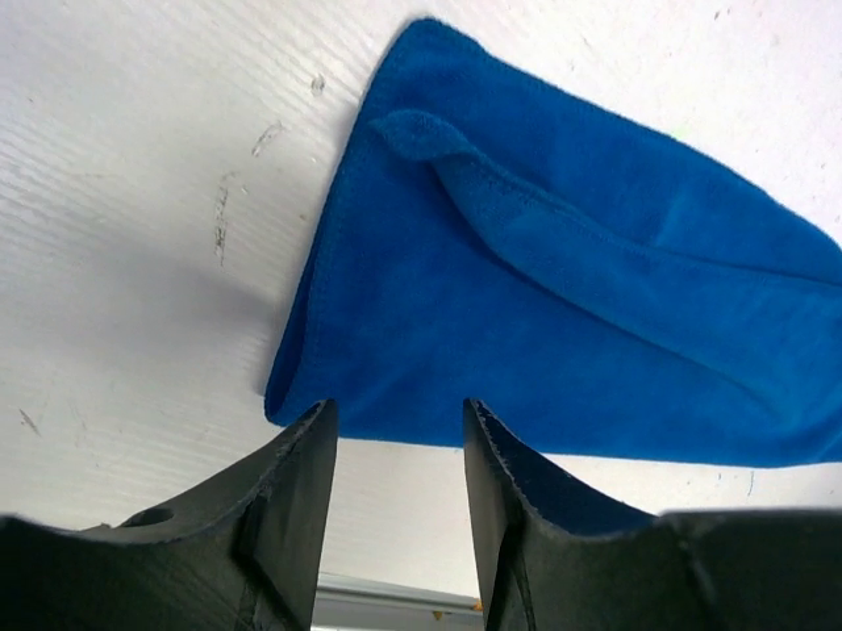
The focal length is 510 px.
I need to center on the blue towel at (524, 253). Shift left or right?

right

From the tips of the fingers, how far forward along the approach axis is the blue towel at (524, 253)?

roughly 2.9 in

